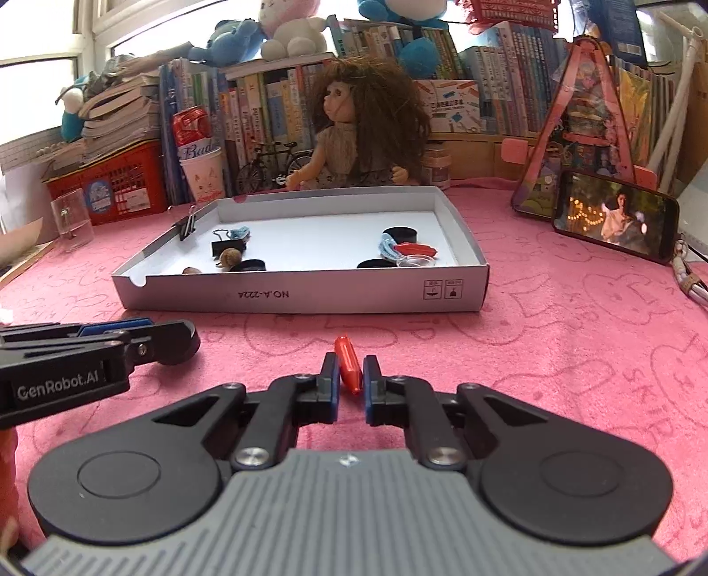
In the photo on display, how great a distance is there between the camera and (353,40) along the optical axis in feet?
1.657

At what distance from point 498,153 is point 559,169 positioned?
0.193m

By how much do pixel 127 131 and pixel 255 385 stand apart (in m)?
0.622

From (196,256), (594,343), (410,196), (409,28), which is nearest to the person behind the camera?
(594,343)

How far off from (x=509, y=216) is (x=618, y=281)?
184mm

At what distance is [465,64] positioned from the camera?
500mm

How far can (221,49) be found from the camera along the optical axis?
0.501m

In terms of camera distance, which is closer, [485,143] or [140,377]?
[140,377]

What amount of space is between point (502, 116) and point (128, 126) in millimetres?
718

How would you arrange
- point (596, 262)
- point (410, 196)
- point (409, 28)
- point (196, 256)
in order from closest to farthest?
point (596, 262) → point (196, 256) → point (410, 196) → point (409, 28)

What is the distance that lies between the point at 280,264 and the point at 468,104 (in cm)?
44.3

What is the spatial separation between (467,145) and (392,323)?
435 millimetres

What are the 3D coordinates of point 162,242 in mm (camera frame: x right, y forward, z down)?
(-202, 314, -43)

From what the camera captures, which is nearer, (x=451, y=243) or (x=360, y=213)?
(x=451, y=243)

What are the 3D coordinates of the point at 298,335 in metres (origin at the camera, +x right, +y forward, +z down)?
(-0.034, 0.214, 0.035)

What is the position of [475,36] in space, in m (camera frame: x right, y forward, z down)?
(0.252, 0.491, -0.490)

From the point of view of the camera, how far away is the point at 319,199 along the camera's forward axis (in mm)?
419

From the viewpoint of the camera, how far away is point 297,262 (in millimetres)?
306

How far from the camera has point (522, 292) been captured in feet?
0.774

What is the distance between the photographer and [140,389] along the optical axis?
17.0 centimetres

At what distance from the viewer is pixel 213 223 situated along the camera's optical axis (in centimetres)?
42.6

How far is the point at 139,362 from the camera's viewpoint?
13.5cm

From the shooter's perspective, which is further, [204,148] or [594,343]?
[204,148]
